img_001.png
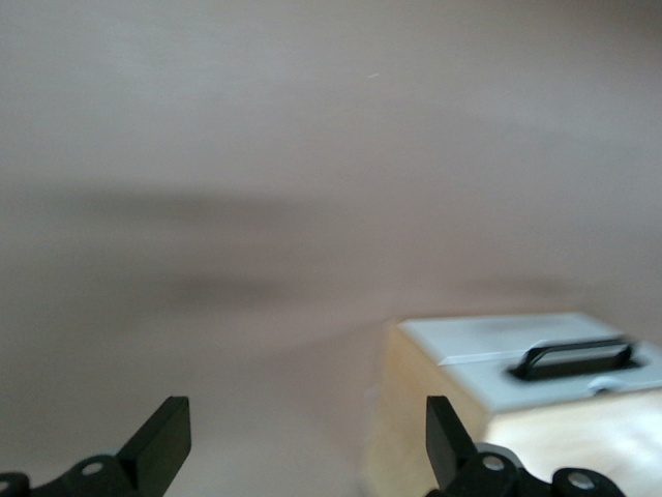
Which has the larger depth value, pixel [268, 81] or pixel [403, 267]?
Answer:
Pixel [403, 267].
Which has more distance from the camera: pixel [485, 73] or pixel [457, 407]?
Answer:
Pixel [485, 73].
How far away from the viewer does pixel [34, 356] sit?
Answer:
Approximately 0.387 m.
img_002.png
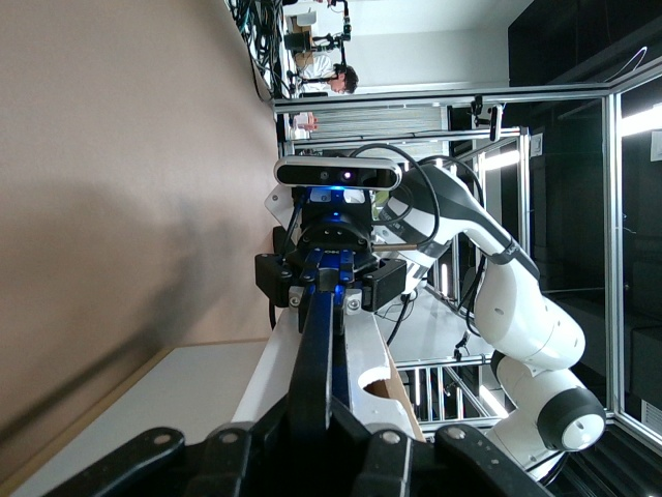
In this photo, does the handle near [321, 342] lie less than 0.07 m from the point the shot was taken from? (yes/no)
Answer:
No.
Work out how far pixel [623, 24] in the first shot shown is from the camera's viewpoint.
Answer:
Approximately 0.518 m.
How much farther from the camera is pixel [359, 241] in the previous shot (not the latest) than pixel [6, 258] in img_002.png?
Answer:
0.265 m.
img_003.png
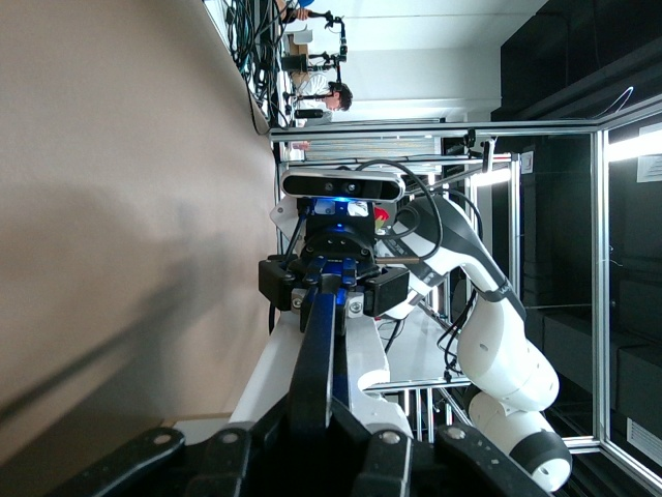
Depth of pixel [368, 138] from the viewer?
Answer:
Approximately 1.370 m.
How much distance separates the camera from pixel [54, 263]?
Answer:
Approximately 0.242 m.
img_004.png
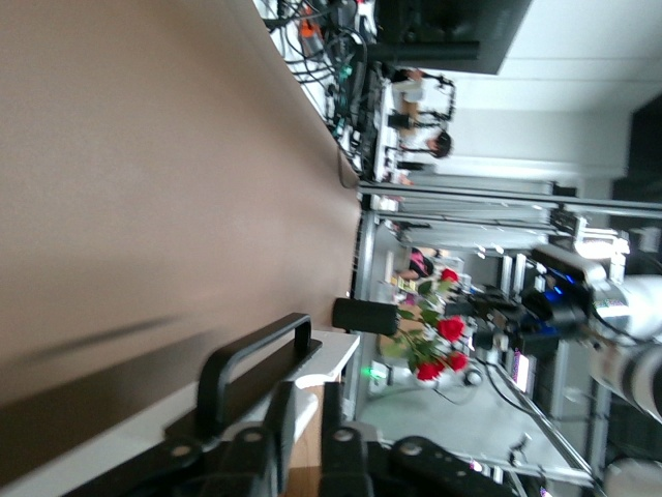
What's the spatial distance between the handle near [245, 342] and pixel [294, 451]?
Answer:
Approximately 0.241 m.
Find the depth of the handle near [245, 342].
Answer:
Approximately 0.241 m.
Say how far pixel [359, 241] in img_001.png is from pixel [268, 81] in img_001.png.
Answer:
Approximately 0.198 m.
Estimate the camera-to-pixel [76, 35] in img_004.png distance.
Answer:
Approximately 0.271 m.
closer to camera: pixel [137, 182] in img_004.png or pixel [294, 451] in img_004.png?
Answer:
Pixel [137, 182] in img_004.png.
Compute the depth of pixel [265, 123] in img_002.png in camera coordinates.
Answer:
Approximately 1.151 m.
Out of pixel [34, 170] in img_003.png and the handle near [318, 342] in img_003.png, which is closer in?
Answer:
The handle near [318, 342] in img_003.png.
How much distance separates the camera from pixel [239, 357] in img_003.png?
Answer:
Approximately 0.735 m.
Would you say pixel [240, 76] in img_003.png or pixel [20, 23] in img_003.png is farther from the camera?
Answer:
Pixel [240, 76] in img_003.png.
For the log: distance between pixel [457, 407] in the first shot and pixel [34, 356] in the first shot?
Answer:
Approximately 0.416 m.
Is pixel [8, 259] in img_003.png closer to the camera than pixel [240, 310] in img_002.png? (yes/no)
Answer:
Yes.
